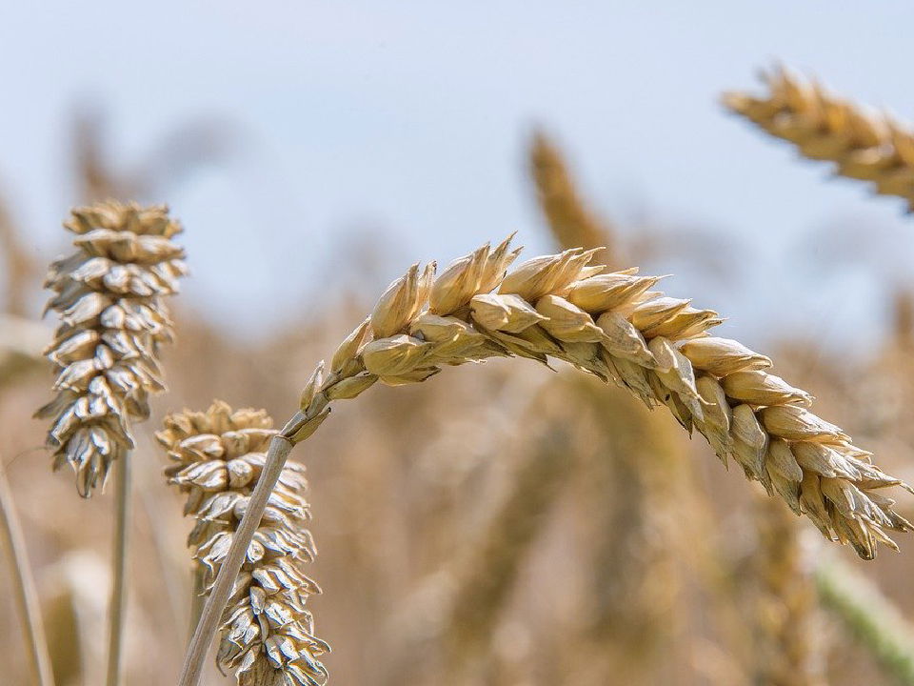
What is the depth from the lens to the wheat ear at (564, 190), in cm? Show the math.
Edge pixels: (533, 131), (612, 264)
Real size parallel to the image plane ≈ 8.1 cm
Size in pixels = sqrt((612 - 533)^2 + (264 - 131)^2) = 155 px
Focal length ≈ 3000 px
Distance from the camera = focal length * real size / size in pixels = 3000 * 8.1 / 155 = 156.8 cm
